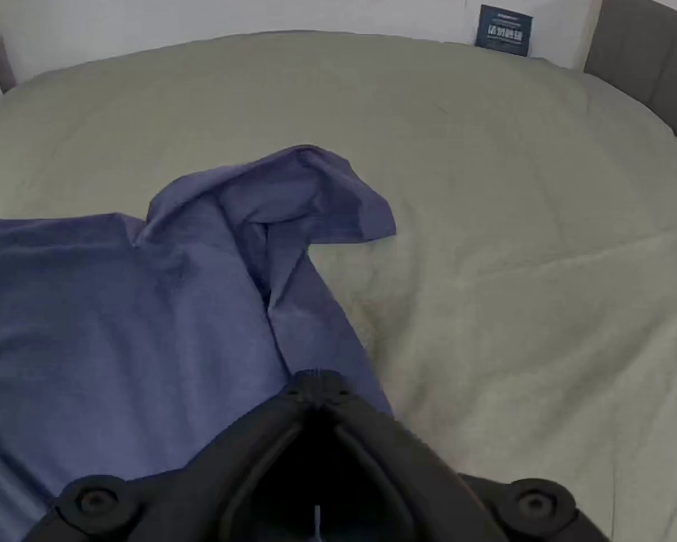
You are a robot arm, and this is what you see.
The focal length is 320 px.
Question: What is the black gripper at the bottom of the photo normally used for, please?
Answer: Grasping and moving objects

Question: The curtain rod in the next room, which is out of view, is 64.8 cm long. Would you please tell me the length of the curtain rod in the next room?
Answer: 64.8 cm

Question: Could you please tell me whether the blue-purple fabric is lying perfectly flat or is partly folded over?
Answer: It is partly folded over, with a bunched, turned-over section near its upper right end.

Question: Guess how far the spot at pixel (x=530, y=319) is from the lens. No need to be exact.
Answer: 20 cm.

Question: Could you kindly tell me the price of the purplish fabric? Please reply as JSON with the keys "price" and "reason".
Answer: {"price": null, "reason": "The price can't be told from the photo."}

